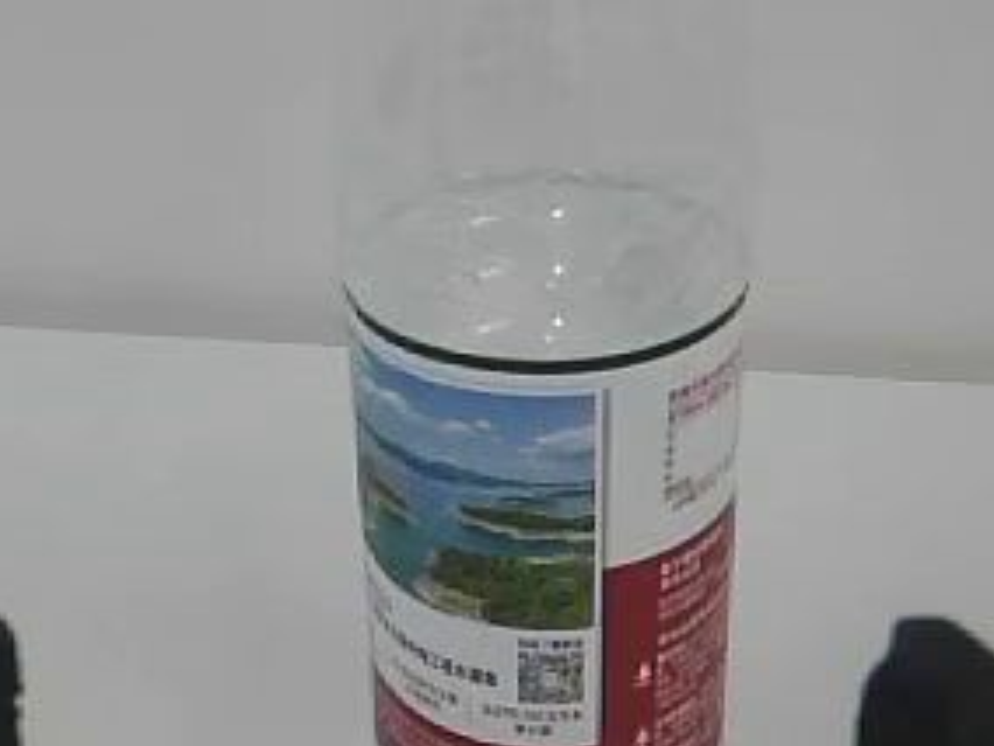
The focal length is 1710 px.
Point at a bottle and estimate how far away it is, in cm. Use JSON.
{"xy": [547, 127], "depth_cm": 23.6}
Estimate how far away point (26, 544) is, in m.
0.419
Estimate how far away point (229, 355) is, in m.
0.496
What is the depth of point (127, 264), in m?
0.516
